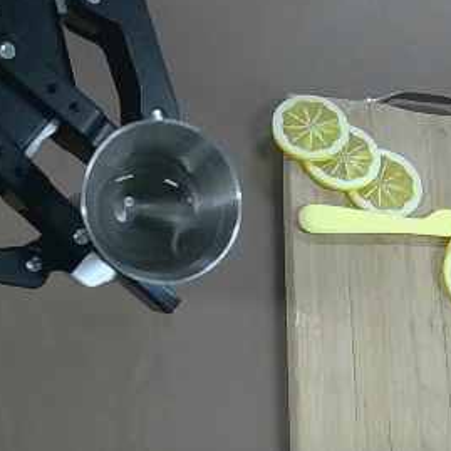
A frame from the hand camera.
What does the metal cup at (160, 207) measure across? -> approximately 5.0 cm
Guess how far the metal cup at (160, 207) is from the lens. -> approximately 26.1 cm
